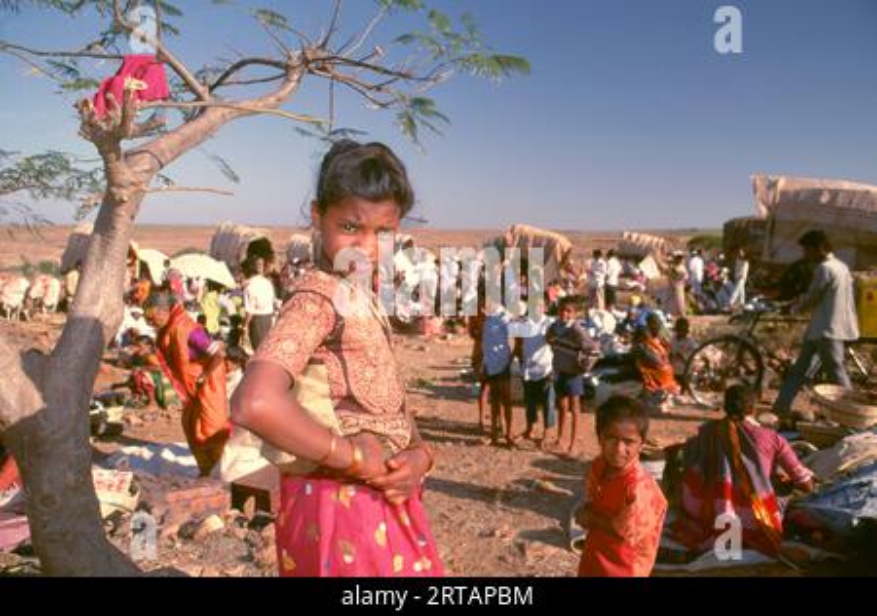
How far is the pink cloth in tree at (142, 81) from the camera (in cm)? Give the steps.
Edges: (92, 99), (167, 79)
Physical span: about 29.3 cm
Span in pixels = sqrt((167 - 92)^2 + (99 - 79)^2) = 78 px
Focal length: about 690 px
Distance from the camera = focal length * physical span / span in pixels = 690 * 29.3 / 78 = 259.2 cm
